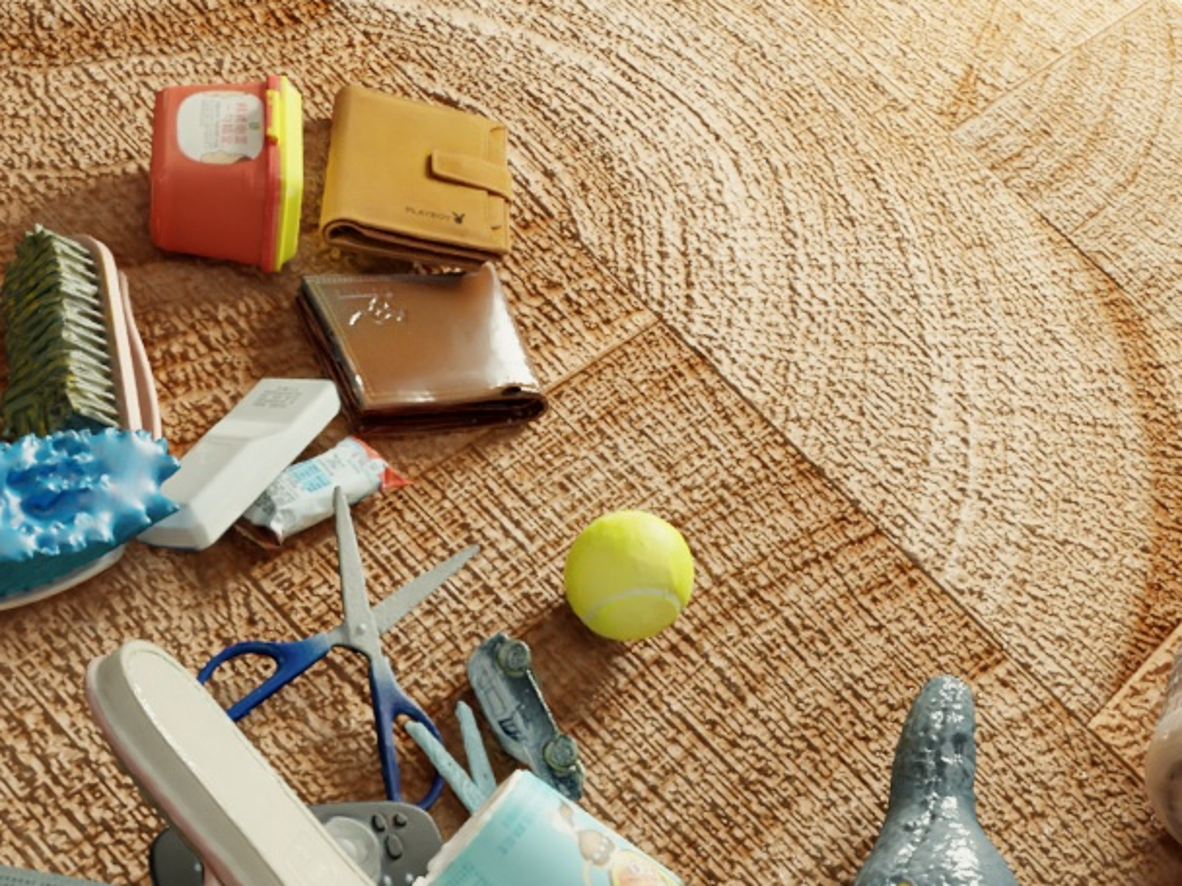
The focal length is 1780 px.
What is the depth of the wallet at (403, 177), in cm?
101.5
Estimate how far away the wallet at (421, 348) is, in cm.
96.4
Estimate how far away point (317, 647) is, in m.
0.84
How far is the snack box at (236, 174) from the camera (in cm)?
95.5
